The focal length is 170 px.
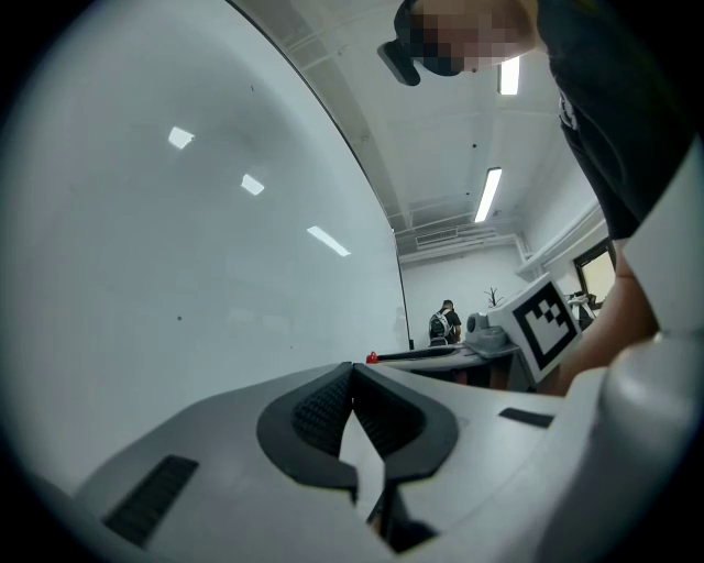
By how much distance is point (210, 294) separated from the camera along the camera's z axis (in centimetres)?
8.5

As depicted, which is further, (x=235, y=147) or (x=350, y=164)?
(x=350, y=164)

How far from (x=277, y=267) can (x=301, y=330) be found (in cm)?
6.4

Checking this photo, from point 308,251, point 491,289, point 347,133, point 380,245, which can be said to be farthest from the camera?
point 491,289

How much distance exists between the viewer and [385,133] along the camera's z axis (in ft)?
5.327

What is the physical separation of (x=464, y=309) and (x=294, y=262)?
3.790 metres

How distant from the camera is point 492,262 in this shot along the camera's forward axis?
9.892 feet

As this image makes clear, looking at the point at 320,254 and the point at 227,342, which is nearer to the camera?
the point at 227,342

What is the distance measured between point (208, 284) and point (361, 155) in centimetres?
263.2

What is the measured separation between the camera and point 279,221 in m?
0.151

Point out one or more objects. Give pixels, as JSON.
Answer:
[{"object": "person", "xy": [444, 322]}, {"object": "whiteboard", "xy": [165, 275]}]

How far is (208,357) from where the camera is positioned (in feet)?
0.245

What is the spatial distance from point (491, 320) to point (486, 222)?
13.068 ft

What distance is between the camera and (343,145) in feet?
1.245

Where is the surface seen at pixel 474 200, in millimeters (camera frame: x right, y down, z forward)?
(2379, -1572, 2594)

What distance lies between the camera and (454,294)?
320.2cm

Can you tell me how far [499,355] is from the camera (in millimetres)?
101

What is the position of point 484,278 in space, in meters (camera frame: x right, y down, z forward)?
(2.851, -0.064, 3.010)
